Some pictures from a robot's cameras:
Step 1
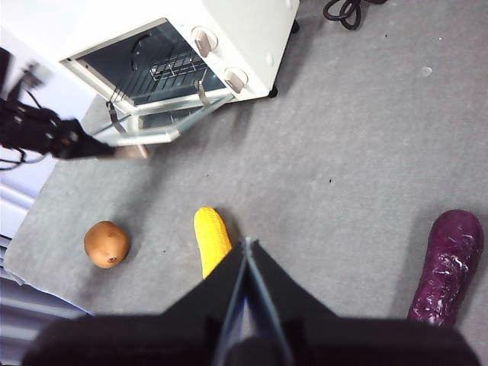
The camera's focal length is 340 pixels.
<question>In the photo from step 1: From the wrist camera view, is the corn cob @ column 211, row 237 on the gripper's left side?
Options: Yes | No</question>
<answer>Yes</answer>
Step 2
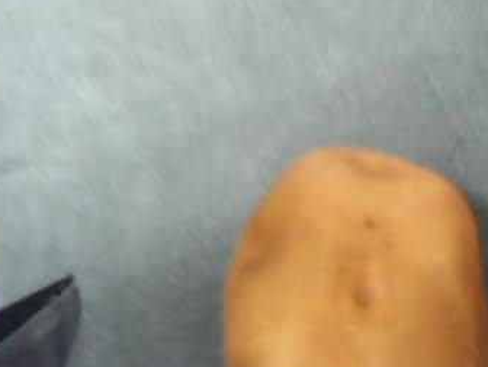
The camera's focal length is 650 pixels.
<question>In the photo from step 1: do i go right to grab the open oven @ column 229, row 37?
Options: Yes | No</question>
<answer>No</answer>
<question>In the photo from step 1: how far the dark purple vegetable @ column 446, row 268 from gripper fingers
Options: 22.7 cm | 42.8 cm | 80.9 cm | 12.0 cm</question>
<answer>22.7 cm</answer>
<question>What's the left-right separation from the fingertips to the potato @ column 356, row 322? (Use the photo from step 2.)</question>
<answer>right 0.8 cm</answer>
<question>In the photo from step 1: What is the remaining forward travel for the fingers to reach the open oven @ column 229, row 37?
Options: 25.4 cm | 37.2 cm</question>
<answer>37.2 cm</answer>
